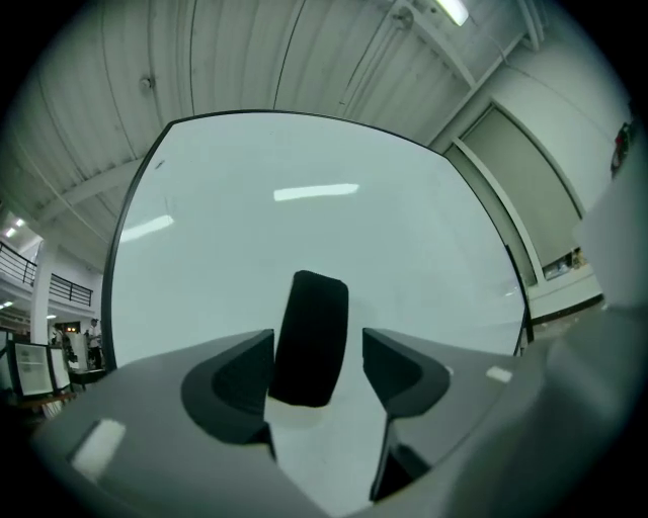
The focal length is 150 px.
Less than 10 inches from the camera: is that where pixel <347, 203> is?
Yes

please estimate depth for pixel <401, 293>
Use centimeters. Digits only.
16.4

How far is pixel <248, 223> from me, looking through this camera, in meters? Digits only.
0.139

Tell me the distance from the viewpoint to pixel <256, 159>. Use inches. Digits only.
6.6

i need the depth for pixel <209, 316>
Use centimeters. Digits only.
10.4

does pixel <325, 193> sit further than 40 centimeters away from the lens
No

